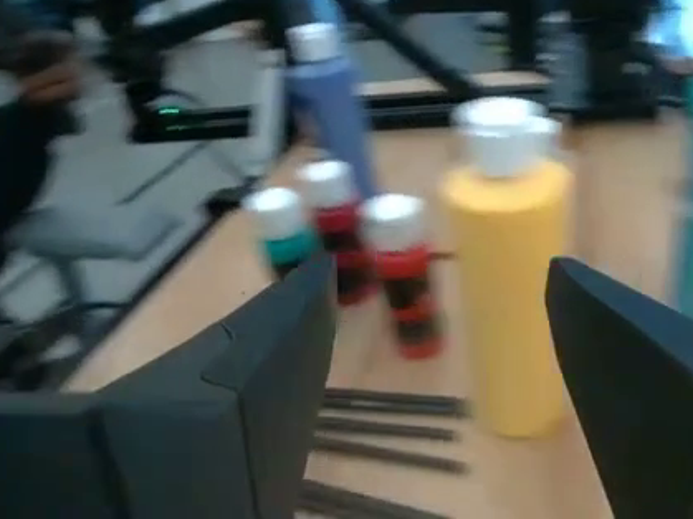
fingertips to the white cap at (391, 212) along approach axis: 6.6 inches.
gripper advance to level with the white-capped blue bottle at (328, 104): 12.4 inches.
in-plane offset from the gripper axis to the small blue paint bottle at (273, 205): 3.3 inches to the left; 1.7 inches down.
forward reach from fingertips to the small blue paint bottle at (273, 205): 7.8 inches.
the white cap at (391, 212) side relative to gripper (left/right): Left.
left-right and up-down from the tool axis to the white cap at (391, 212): 0.6 inches to the left; 1.5 inches down.
